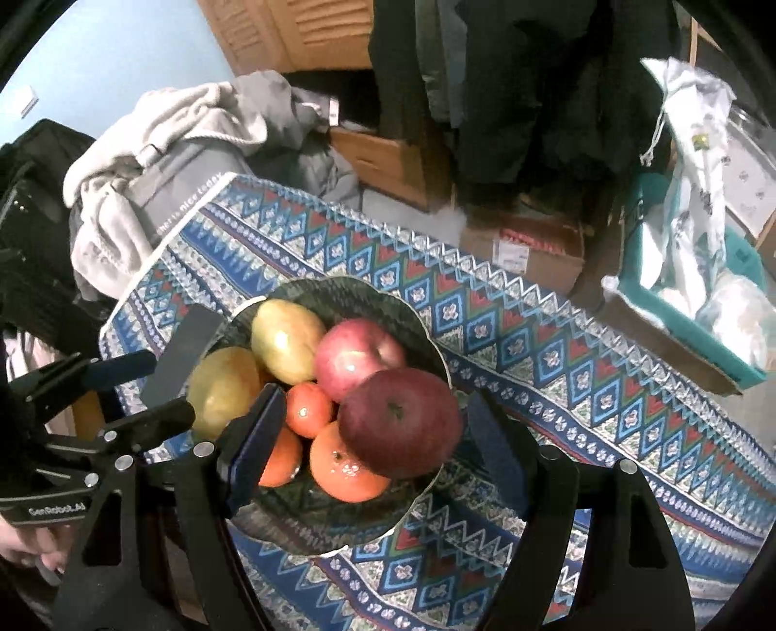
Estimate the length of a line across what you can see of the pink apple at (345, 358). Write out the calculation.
Real size ~ 6.7 cm
Edges: (316, 375), (390, 334)
Size in the image = sqrt((390 - 316)**2 + (375 - 334)**2) = 85 px
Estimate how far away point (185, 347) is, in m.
0.326
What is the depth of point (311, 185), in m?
0.754
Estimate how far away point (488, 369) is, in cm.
24.0
